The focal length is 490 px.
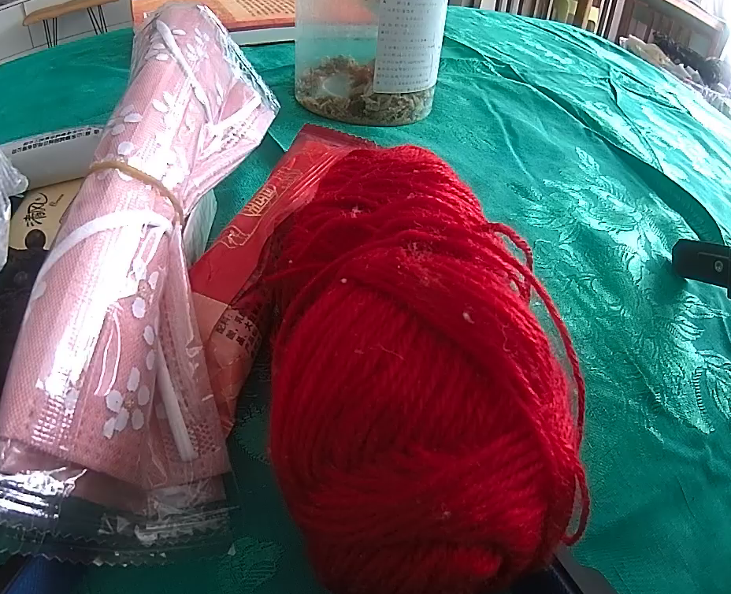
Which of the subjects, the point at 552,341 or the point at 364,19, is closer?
the point at 552,341

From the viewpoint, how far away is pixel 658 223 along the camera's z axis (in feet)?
0.750

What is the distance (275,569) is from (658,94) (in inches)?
24.07

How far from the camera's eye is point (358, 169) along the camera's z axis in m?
0.125

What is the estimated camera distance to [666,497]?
0.119 meters

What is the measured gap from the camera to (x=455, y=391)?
0.241 feet

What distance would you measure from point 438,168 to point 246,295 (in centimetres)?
5.8

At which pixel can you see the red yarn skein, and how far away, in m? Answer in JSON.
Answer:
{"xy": [421, 378], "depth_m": 0.074}

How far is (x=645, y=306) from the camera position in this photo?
7.01 inches

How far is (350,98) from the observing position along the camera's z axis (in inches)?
9.68

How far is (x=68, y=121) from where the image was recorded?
24.9cm

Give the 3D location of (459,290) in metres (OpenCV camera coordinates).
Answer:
(0.016, -0.001, 0.080)

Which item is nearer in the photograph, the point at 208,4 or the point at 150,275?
the point at 150,275

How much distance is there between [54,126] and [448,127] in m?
0.236

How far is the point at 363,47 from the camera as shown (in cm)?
22.4

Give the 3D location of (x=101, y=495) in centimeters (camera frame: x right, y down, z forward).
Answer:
(-4.9, 3.6, 7.5)

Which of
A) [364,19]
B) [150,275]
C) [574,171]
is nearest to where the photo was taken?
[150,275]

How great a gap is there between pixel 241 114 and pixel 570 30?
690 millimetres
